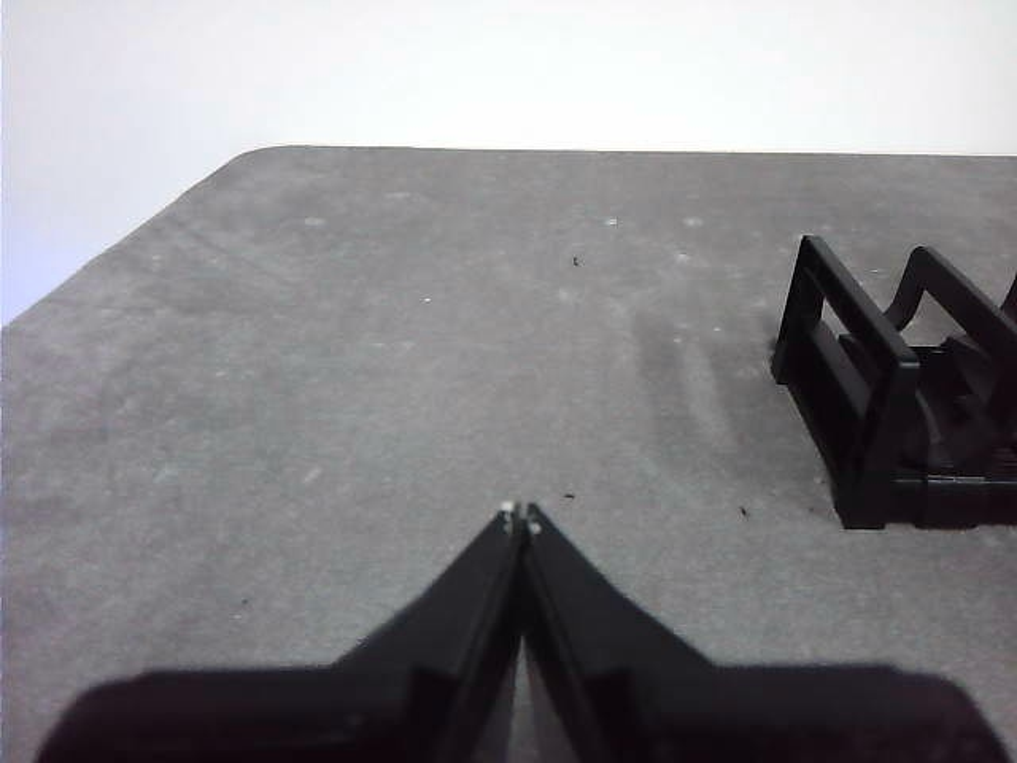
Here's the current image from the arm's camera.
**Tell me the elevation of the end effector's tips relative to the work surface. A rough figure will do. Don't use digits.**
twelve centimetres

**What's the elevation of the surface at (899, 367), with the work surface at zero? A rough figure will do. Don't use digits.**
eight centimetres

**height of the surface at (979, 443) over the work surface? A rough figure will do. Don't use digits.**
three centimetres

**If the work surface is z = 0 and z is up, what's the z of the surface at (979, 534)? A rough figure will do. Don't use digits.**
zero centimetres

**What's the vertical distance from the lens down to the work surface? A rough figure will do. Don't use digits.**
twenty-one centimetres

